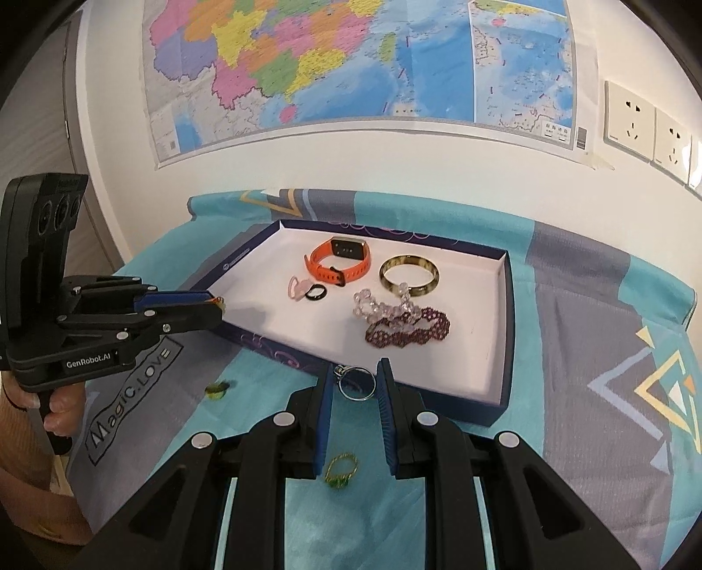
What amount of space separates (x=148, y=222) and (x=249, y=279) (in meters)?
0.833

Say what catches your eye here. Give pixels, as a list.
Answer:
- bangle (408, 274)
- silver ring (358, 384)
- orange watch (340, 261)

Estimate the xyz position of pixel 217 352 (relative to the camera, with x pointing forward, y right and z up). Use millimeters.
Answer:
(223, -124, -46)

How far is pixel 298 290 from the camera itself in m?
0.271

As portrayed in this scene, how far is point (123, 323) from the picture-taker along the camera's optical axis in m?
0.104

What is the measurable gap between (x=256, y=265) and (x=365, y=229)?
14.3 cm

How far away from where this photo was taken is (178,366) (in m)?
0.211

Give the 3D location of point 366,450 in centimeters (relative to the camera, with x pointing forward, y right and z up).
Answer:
(15.2, 0.8, -9.3)

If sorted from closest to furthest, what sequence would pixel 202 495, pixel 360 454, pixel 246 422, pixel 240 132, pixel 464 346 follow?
1. pixel 202 495
2. pixel 360 454
3. pixel 246 422
4. pixel 464 346
5. pixel 240 132

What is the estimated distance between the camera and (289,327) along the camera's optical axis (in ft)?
0.787

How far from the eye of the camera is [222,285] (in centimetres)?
28.1

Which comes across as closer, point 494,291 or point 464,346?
point 464,346

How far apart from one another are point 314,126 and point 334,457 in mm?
415

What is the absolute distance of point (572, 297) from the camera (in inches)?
8.91

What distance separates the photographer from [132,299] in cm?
14.7

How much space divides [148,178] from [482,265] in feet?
3.040

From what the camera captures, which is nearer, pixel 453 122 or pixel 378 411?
pixel 378 411

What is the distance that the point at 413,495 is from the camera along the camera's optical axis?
0.126 metres
